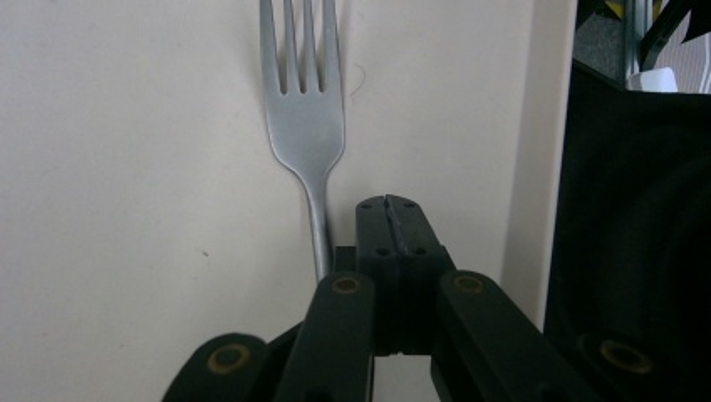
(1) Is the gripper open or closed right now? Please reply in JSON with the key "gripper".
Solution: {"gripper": "closed"}
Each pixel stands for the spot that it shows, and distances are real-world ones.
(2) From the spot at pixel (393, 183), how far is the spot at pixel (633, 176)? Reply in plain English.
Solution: The actual distance between the spot at pixel (393, 183) and the spot at pixel (633, 176) is close to 5.2 in.
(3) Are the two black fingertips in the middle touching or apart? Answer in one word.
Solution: Touching
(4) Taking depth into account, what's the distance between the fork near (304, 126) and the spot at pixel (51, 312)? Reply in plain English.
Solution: The distance separating the fork near (304, 126) and the spot at pixel (51, 312) is roughly 3.4 in.
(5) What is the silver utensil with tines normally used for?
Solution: Eating food
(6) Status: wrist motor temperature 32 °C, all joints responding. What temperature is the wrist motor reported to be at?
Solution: The wrist motor is reported to be at 32 °C.
